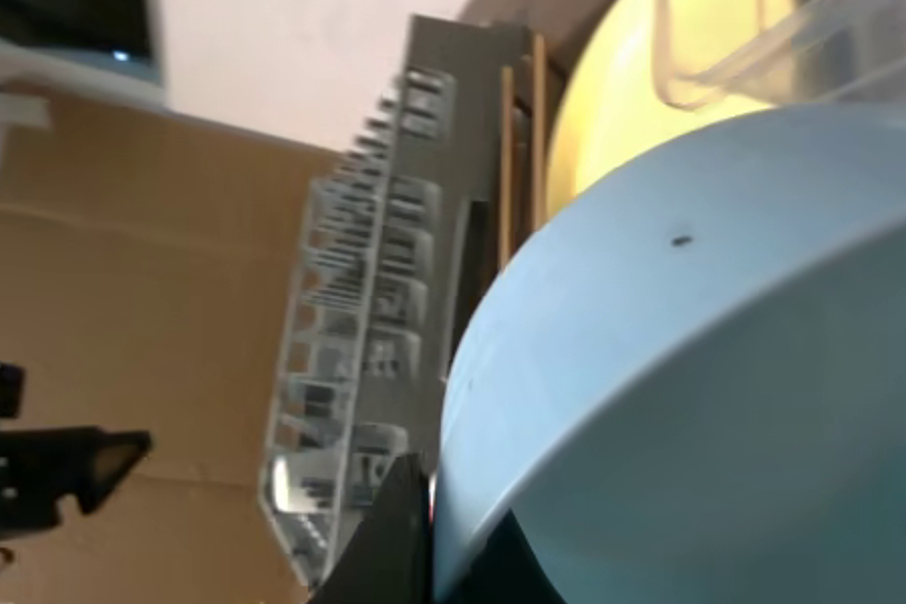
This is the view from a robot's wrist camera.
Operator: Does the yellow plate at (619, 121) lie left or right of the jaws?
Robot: right
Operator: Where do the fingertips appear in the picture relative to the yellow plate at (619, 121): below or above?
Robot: below
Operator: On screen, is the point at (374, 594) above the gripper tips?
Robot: no
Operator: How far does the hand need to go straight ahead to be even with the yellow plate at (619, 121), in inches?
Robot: 12.1
